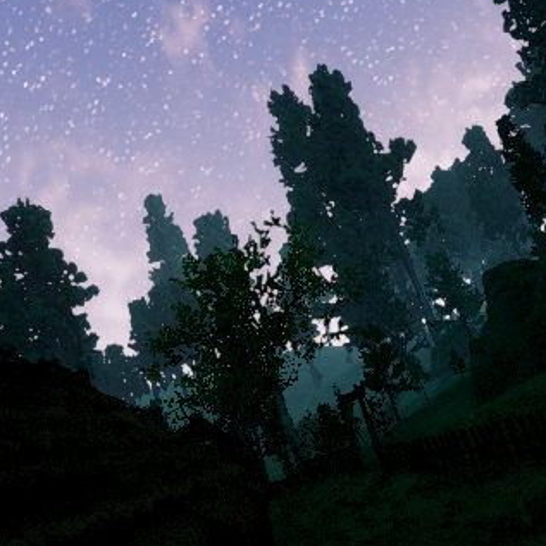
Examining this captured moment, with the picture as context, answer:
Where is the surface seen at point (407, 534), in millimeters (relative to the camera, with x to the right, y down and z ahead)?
(4016, 7622, 16018)

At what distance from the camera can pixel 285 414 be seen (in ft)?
111

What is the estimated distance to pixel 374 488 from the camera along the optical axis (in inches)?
850

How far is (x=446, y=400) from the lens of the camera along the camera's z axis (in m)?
58.9

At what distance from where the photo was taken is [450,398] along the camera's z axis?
193 ft

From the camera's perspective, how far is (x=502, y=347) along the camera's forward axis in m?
43.6

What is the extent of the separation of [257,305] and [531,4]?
63998 mm

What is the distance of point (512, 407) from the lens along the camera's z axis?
29.9 meters

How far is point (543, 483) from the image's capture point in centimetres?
1326

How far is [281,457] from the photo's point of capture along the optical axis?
58514 millimetres

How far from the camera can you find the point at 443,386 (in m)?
72.1

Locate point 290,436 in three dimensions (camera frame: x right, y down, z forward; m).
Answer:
(1.27, 9.78, 33.46)

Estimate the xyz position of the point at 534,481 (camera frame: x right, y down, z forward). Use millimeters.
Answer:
(6744, 5315, 13627)
